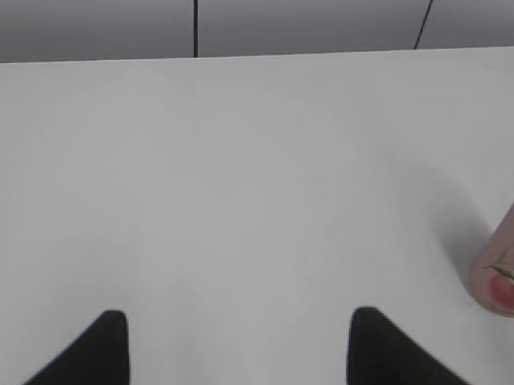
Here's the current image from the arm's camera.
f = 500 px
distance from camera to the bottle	414 mm.
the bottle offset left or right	Right 228 mm.
